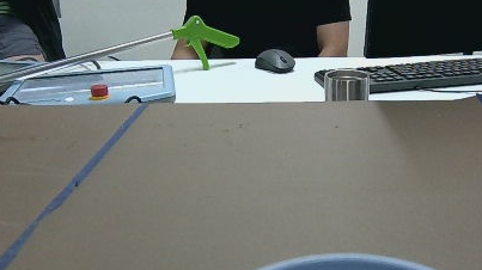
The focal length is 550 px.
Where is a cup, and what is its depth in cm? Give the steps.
Pixel: (343, 83)
Endpoints: (324, 84), (368, 84)
Apparent size = 368 - 324 = 44 px
Actual size ≈ 5.5 cm
Depth = focal length · actual size / apparent size = 550 · 5.5 / 44 = 68.8 cm
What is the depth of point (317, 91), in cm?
106.6
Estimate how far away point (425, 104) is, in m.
0.65
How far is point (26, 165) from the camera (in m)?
0.50
